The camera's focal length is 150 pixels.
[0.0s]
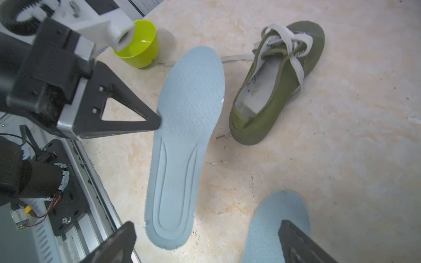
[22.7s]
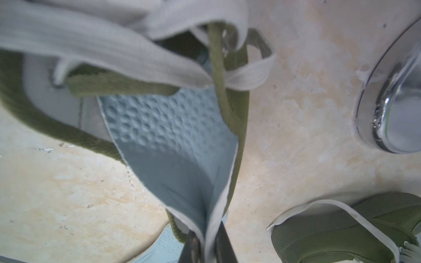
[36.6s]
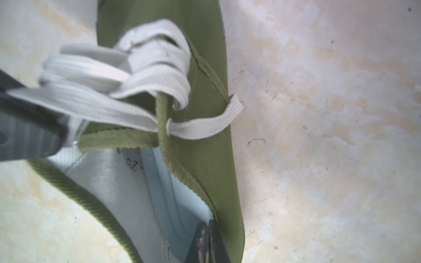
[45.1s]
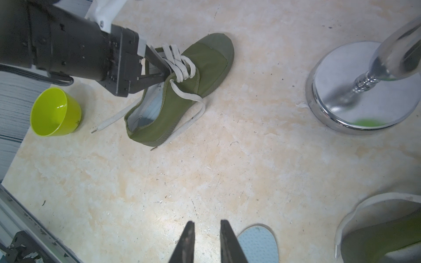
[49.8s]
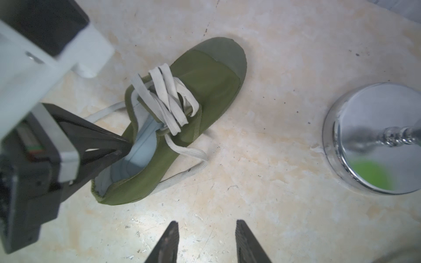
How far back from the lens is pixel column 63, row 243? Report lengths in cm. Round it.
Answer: 24 cm
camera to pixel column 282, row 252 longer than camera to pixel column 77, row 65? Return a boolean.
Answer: true
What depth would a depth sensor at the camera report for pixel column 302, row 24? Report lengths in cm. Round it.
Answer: 24 cm
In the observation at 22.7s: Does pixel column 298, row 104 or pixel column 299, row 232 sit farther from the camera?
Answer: pixel column 299, row 232
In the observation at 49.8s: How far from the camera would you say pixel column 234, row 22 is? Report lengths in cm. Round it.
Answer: 24 cm
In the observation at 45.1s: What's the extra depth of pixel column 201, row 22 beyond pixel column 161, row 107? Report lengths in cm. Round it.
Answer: 9 cm
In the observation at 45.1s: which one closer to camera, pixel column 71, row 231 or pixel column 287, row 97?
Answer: pixel column 287, row 97
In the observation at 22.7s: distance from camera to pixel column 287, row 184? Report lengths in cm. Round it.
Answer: 21 cm
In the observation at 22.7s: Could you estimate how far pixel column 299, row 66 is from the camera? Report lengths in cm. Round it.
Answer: 14 cm
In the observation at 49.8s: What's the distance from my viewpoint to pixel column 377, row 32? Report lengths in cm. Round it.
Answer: 23 cm
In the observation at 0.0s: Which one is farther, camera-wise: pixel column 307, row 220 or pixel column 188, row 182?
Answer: pixel column 307, row 220
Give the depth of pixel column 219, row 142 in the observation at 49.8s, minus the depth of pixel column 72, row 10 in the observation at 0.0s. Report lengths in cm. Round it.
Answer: 10 cm
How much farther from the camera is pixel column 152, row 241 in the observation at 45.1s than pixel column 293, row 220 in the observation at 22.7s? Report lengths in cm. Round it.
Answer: 5 cm
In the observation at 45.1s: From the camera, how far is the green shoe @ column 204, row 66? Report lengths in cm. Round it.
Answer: 27 cm
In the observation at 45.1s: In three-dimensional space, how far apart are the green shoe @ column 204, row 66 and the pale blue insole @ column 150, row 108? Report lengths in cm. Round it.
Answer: 13 cm
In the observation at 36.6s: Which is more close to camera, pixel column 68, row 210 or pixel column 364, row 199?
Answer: pixel column 364, row 199
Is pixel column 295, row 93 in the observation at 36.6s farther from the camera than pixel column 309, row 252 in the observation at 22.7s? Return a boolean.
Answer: false
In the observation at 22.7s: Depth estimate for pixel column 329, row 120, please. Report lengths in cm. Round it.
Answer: 17 cm
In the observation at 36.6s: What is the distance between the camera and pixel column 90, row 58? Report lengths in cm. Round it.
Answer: 6 cm
